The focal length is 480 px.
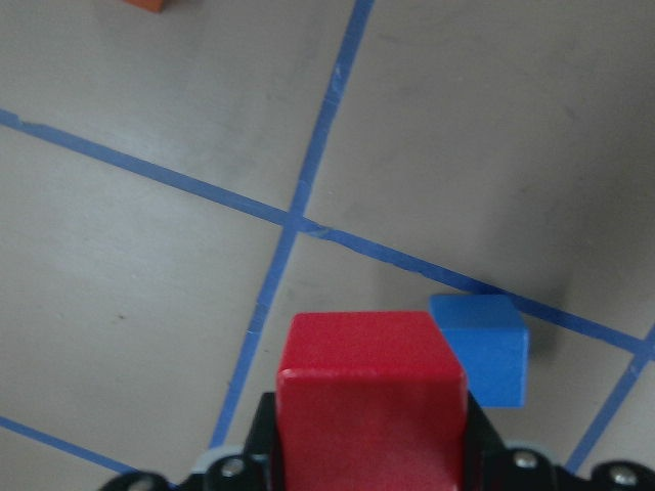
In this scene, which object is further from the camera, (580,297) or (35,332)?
(35,332)

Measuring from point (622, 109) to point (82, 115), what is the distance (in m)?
0.321

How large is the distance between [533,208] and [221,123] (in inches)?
7.67

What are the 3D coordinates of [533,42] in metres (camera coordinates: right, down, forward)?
(0.111, -0.111, 0.259)

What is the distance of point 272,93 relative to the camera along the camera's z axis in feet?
0.929

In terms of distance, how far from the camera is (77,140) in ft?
1.002

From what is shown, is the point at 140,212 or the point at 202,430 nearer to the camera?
the point at 140,212

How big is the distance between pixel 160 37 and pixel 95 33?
1.61 inches

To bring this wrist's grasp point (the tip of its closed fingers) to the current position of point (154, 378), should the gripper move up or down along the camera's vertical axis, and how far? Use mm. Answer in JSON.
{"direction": "down", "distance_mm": 40}

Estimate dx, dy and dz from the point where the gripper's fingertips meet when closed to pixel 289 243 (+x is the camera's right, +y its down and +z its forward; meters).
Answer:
(-0.038, -0.059, 0.147)

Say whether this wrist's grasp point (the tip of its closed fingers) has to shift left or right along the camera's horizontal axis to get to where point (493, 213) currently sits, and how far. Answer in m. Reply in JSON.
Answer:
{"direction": "right", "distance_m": 0.087}

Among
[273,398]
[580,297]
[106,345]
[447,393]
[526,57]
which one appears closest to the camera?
[447,393]

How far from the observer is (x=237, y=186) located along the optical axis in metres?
0.301

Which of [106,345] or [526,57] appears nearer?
[526,57]

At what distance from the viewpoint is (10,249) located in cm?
33.3

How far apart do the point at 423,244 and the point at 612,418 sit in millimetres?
173

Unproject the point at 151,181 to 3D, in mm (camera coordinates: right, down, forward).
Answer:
(-114, -41, 307)

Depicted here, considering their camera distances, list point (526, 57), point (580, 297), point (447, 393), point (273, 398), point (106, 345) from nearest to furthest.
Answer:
point (447, 393), point (273, 398), point (526, 57), point (580, 297), point (106, 345)

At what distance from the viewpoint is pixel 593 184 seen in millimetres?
275

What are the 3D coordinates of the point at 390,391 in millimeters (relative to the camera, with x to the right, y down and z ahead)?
(17, 40, 130)

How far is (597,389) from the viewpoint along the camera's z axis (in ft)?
1.013

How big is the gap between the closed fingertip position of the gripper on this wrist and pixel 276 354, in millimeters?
177

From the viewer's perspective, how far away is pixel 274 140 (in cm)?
29.0

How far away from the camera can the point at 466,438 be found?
0.132 metres

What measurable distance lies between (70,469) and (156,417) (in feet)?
0.317

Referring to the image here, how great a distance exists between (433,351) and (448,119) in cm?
17.5

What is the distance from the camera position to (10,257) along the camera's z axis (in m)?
0.334
